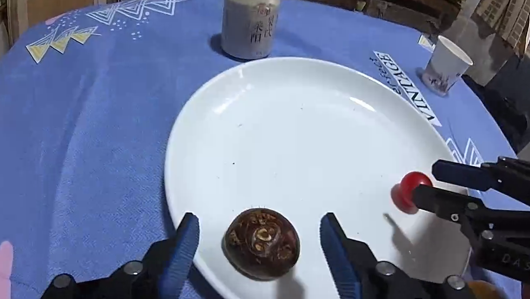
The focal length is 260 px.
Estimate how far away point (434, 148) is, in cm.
22.0
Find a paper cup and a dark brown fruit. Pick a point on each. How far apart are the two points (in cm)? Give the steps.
Paper cup: pixel (448, 61), depth ≈ 30.0 cm
Dark brown fruit: pixel (261, 242), depth ≈ 13.4 cm
Gap in the image plane ≈ 35.4 cm
Depth gap = 30.0 − 13.4 = 16.6 cm
Distance = √(gap in the image plane² + depth gap²) = √(35.4² + 16.6²) = 39.1 cm
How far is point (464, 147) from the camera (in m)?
0.28
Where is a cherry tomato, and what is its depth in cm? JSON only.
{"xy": [411, 180], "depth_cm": 18.6}
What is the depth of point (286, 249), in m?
0.14
